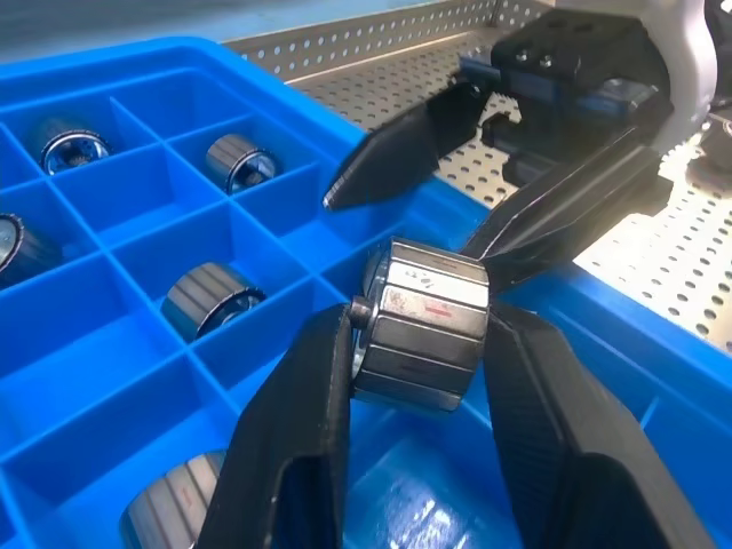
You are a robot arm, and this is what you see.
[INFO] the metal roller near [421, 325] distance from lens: 8.9 centimeters
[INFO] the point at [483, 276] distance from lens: 9.7 centimeters
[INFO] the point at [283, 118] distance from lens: 22.3 centimeters
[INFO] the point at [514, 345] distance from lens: 7.8 centimeters
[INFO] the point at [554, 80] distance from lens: 13.7 centimeters
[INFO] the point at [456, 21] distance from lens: 53.9 centimeters
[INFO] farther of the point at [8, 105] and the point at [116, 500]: The point at [8, 105]
